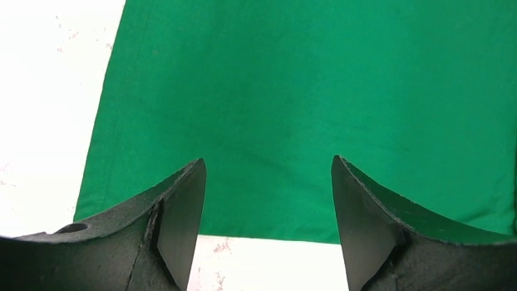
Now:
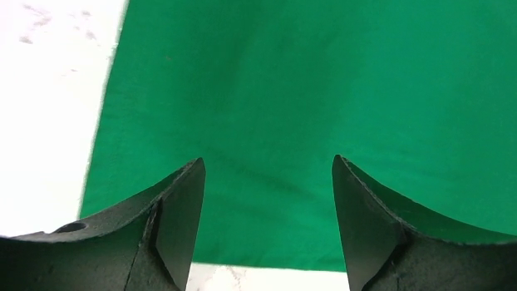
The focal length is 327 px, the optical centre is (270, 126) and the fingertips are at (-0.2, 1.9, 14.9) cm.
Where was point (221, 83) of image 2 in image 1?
[199, 71]
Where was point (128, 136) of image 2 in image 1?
[123, 116]
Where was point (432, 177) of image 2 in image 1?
[384, 150]
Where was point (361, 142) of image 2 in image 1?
[319, 119]
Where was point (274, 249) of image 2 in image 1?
[255, 219]
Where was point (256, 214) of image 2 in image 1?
[235, 186]
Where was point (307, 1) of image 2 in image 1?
[260, 8]
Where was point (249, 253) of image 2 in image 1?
[232, 223]
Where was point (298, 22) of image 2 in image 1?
[256, 23]
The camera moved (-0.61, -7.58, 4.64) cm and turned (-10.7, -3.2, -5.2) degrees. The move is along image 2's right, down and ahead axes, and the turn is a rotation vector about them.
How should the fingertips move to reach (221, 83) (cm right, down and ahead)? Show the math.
Match in image 1: (199, 71)
Lens distortion: small
Corrected for the turn = (199, 71) rotated by (10.7, 3.2, 5.2) degrees = (223, 1)
Disparity in y = 1 - 83 = -82 px
Pixels from centre = 1 - 126 = -125 px
Depth = (focal length * move down - pixels from centre * move ahead) / disparity = (327 * (-7.58) - (-125) * 4.64) / (-82) = (-2478.66 - (-580)) / (-82) = -1898.66 / (-82) = 23.2 cm
Right of the camera = (x - centre x) * depth / focal length = (221 - 270) * 23.2 / 327 = -3.5 cm
Down from the camera = (y - centre y) * depth / focal length = (83 - 126) * 23.2 / 327 = -3.1 cm
From the fingertips = (right, down, depth) - fingertips = (-3.5, -3.1, 23.2) - (-0.2, 1.9, 14.9) = (-3.3, -5.0, 8.3) cm
Between the fingers? no
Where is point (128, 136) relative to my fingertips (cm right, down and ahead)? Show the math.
Match in image 1: (123, 116)
Lens distortion: small
Corrected for the turn = (123, 116) rotated by (10.7, 3.2, 5.2) degrees = (145, 42)
Disparity in y = 42 - 136 = -94 px
Pixels from centre = 42 - 126 = -84 px
Depth = (focal length * move down - pixels from centre * move ahead) / disparity = (327 * (-7.58) - (-84) * 4.64) / (-94) = (-2478.66 - (-389.76)) / (-94) = -2088.9 / (-94) = 22.2 cm
Right of the camera = (x - centre x) * depth / focal length = (128 - 270) * 22.2 / 327 = -9.6 cm
Down from the camera = (y - centre y) * depth / focal length = (136 - 126) * 22.2 / 327 = 0.7 cm
From the fingertips = (right, down, depth) - fingertips = (-9.6, 0.7, 22.2) - (-0.2, 1.9, 14.9) = (-9.4, -1.2, 7.3) cm
Between the fingers? no
